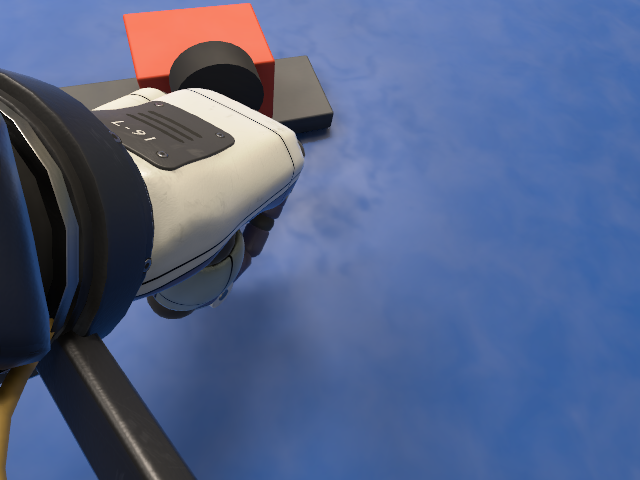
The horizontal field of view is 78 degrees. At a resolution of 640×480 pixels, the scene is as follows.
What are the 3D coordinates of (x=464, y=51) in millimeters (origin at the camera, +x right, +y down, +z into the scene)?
(150, -196, 410)

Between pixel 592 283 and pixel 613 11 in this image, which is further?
pixel 613 11

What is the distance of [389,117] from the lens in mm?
354

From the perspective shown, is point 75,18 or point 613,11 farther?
point 613,11

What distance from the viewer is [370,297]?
27.7cm

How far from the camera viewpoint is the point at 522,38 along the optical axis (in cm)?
43.3

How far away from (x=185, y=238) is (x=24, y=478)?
19.9 cm

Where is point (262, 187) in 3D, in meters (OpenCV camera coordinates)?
(-0.020, -0.019, 0.139)

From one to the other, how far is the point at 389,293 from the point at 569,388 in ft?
0.445

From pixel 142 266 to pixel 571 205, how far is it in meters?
0.360

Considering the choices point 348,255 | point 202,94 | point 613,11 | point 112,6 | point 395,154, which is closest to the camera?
point 202,94

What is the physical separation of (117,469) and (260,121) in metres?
0.128

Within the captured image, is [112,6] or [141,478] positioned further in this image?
[112,6]

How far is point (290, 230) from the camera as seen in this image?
291mm

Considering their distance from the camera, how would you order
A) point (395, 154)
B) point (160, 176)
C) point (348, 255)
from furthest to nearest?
point (395, 154)
point (348, 255)
point (160, 176)

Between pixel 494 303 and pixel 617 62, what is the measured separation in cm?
35.0

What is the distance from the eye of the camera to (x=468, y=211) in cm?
32.1

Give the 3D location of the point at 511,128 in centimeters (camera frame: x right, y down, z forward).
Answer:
(17.9, -10.4, 36.9)

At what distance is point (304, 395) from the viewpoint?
243 millimetres

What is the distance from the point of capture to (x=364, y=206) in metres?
0.309

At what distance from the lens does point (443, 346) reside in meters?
0.268

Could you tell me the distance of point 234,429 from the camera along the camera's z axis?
229mm

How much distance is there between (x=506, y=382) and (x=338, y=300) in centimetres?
12.4
